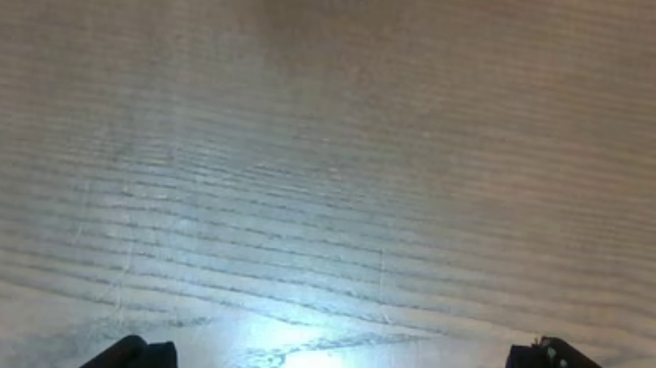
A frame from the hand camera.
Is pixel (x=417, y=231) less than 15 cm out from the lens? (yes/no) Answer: no
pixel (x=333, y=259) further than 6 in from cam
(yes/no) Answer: yes
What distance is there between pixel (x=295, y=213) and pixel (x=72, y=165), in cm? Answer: 9.8 cm
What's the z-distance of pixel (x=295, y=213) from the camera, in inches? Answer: 10.0 in
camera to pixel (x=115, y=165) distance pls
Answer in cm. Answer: 24.3 cm
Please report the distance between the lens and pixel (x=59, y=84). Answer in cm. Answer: 23.4 cm
